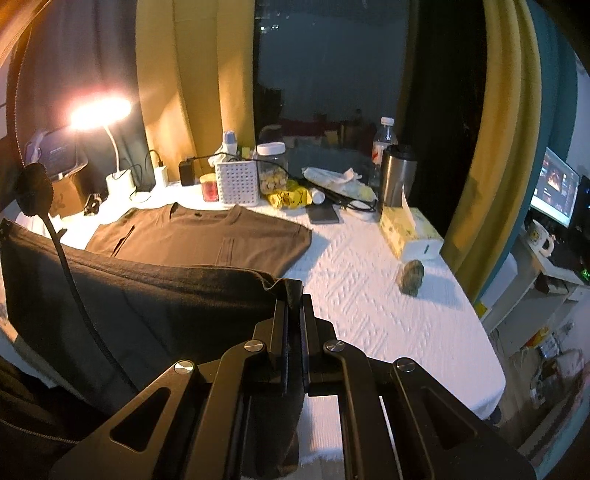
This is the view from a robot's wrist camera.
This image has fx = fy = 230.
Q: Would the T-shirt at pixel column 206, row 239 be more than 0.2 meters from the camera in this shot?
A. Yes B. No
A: A. Yes
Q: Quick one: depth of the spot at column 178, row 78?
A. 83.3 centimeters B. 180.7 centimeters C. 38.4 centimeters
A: C. 38.4 centimeters
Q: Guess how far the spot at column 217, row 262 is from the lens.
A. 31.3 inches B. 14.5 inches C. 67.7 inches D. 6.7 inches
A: B. 14.5 inches
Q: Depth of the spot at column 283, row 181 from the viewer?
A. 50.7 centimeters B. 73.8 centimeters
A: A. 50.7 centimeters
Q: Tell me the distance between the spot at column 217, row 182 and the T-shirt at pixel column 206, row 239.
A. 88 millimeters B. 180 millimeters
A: B. 180 millimeters
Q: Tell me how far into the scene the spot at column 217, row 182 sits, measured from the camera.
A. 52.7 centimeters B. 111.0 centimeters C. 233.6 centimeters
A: A. 52.7 centimeters
